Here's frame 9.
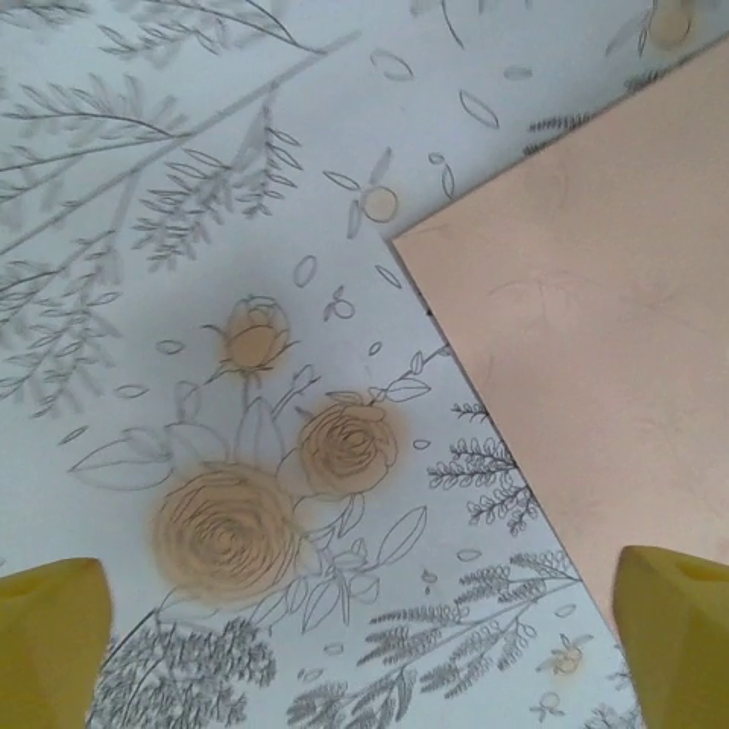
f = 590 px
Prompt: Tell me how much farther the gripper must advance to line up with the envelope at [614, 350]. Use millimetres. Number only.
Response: 81

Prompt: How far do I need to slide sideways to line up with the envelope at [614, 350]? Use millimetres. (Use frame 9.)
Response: right by 73

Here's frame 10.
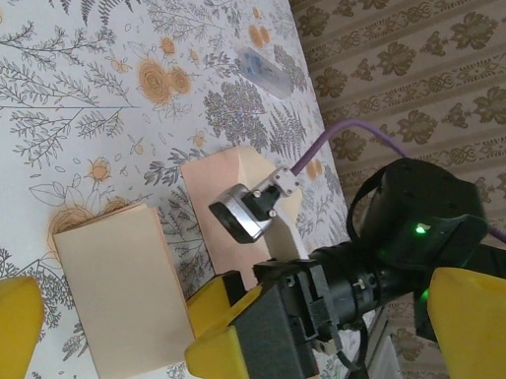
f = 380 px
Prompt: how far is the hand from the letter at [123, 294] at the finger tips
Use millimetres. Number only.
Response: 179

